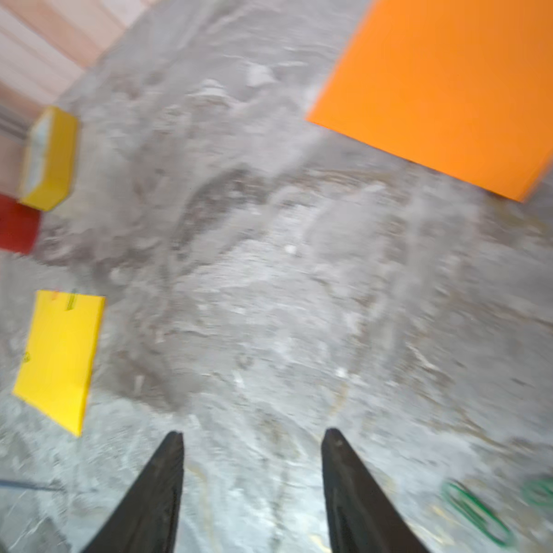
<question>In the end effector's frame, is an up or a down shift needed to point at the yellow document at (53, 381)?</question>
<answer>down</answer>
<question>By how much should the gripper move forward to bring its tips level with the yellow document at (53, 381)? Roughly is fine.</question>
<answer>25 cm</answer>
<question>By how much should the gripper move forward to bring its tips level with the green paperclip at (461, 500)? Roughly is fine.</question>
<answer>2 cm</answer>
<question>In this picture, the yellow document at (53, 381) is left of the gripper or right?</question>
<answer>left</answer>
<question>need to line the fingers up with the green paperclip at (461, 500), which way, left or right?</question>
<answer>right</answer>
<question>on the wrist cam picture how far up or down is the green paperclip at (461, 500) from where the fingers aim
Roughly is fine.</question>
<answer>7 cm down</answer>
